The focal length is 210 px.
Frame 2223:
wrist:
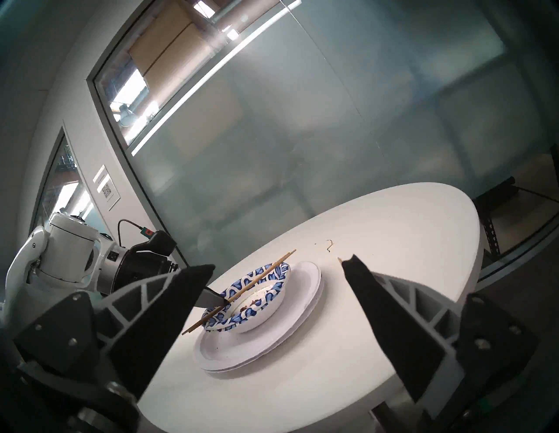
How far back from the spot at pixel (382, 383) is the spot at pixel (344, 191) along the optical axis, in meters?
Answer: 0.868 meters
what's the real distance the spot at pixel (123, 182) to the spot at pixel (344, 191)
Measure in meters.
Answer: 1.422 meters
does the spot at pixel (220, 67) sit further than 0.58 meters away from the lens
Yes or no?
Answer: yes
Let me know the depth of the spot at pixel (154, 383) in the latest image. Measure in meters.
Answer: 0.322 meters
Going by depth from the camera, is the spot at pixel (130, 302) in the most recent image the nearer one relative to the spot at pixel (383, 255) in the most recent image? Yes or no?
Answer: yes
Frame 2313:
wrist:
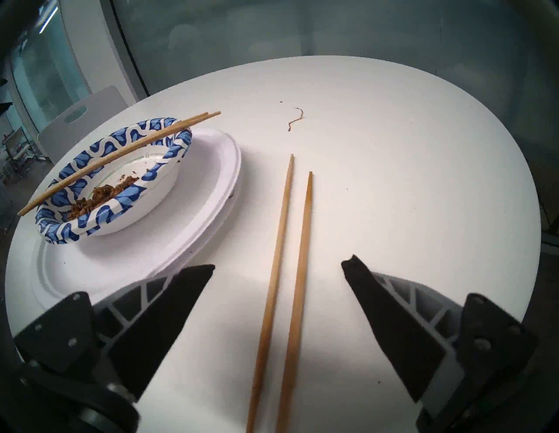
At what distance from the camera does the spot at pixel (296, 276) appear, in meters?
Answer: 0.142 meters
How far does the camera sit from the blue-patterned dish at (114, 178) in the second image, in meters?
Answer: 0.245 meters
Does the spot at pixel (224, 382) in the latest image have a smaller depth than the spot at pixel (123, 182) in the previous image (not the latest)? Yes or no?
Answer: yes
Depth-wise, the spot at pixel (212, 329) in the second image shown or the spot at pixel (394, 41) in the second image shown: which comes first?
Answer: the spot at pixel (212, 329) in the second image shown
